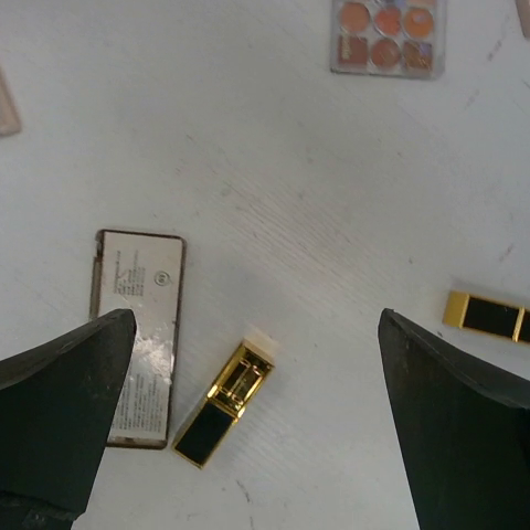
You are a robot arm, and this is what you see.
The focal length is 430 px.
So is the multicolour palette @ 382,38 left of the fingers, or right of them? I'd say right.
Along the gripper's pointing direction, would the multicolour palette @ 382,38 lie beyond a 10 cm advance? Yes
